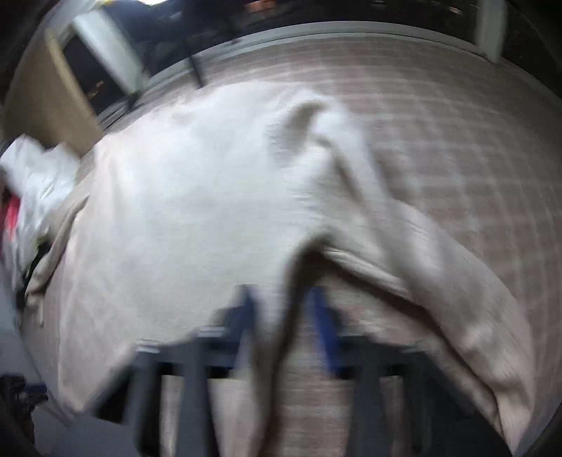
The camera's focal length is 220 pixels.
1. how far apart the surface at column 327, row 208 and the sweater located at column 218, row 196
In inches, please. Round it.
about 4 in
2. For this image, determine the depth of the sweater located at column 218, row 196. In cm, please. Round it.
about 18 cm
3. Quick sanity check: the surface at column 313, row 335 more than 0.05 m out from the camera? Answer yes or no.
yes
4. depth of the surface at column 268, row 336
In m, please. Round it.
about 0.12 m
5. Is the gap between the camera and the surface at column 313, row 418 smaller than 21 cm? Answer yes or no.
yes
